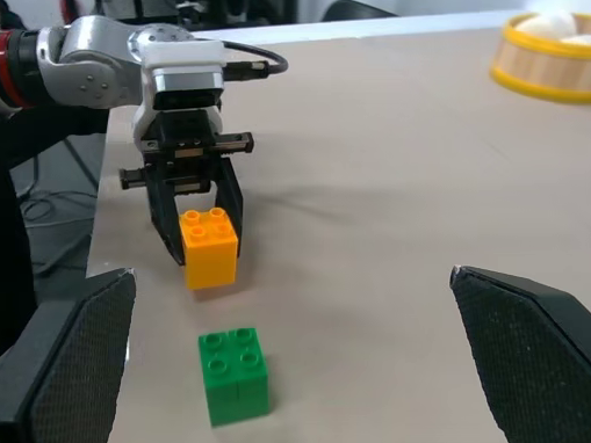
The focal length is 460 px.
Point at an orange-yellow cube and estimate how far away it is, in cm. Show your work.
Position in the image: (208, 235)
Edge pixels: (207, 212), (214, 286)
Size in pixels = √((214 − 207)² + (286 − 212)²) = 74 px
Physical size ≈ 4.6 cm
Distance from the camera = focal length × physical size ÷ size in pixels = 460 × 4.6 ÷ 74 = 28.6 cm
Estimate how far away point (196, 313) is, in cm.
29.0
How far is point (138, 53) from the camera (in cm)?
33.3
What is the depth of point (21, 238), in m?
0.886
